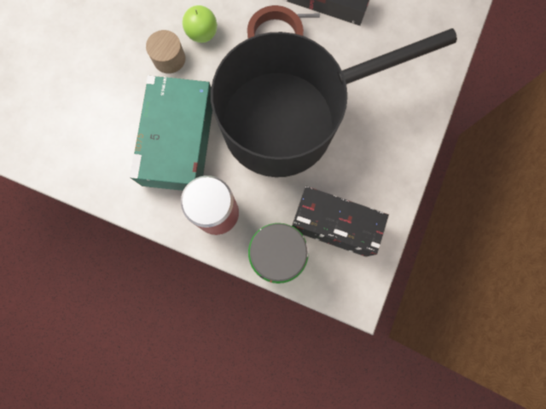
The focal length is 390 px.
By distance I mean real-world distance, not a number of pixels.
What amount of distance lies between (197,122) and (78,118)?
22.8 cm

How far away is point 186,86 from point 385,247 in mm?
417

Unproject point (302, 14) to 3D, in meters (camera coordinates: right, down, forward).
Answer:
(0.054, -0.348, 0.717)

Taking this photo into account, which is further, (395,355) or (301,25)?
(395,355)

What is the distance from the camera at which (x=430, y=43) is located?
0.56 m

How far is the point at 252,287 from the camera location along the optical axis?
4.330 ft

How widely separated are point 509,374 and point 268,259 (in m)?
0.48

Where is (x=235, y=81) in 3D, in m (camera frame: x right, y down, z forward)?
(-0.064, -0.208, 0.661)

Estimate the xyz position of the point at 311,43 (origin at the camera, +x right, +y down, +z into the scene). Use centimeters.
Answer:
(5.8, -24.3, 59.0)

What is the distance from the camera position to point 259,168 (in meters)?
0.62

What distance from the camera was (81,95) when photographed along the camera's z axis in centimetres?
69.2

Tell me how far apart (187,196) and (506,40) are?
1512mm

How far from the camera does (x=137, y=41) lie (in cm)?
71.2

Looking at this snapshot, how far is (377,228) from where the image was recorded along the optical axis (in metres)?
0.58

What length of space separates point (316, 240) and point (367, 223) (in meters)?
0.10

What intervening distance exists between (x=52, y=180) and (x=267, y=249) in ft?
1.33

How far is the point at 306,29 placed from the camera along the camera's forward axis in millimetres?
719

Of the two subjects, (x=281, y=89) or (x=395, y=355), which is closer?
(x=281, y=89)

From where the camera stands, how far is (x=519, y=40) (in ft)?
4.90

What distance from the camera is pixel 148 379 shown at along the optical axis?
4.150ft
